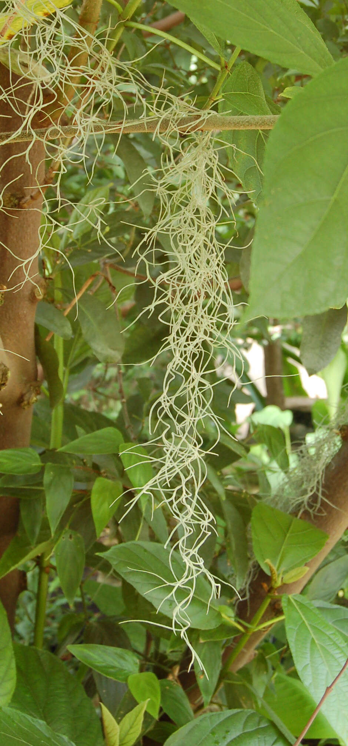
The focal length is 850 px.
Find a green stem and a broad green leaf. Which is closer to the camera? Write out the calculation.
Green stem: pixel (55, 445), depth ≈ 90.7 cm
Broad green leaf: pixel (245, 141), depth ≈ 64.2 cm
Depths: 64.2 < 90.7
Answer: broad green leaf
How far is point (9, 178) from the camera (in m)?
0.752
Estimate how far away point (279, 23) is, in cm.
48.5
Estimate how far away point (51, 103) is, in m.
0.705
